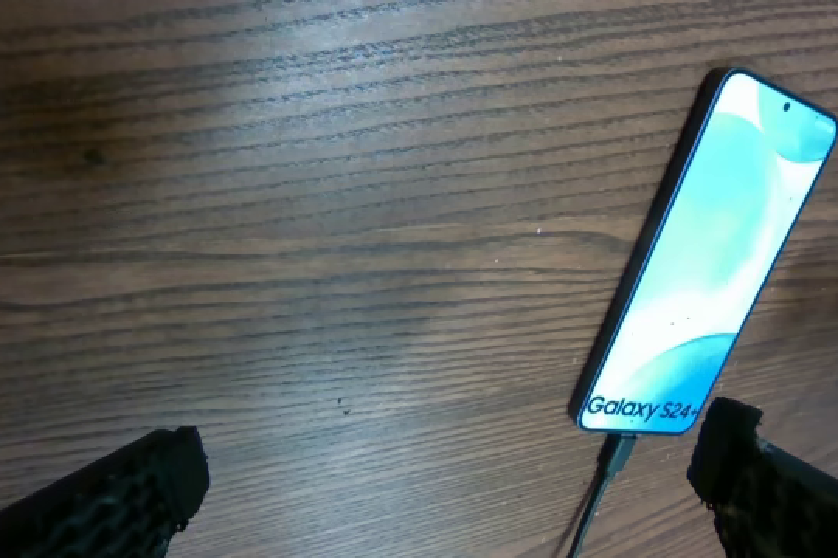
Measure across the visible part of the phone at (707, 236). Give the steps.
Actual size ≈ 15.7 cm
Opposite edges: (610, 432), (781, 89)
Size in the image = √((781 − 610)² + (432 − 89)²) = 383 px
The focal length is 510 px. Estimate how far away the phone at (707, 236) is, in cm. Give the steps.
Distance = focal length × actual size / size in the image = 510 × 15.7 / 383 = 20.9 cm
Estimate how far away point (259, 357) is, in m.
0.17
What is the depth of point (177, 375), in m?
0.16
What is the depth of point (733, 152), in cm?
19.5
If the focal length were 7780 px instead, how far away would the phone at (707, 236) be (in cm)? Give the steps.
Distance = focal length × actual size / size in the image = 7780 × 15.7 / 383 = 318.9 cm
